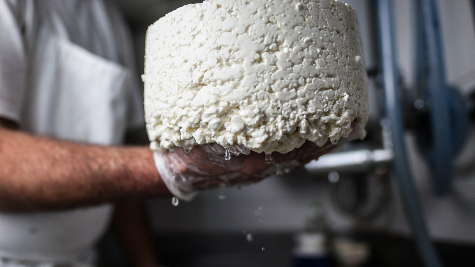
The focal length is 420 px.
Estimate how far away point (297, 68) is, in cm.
33.3
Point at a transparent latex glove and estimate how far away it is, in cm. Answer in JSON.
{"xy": [233, 165], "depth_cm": 40.2}
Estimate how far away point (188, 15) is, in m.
0.35
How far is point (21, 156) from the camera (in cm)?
50.7
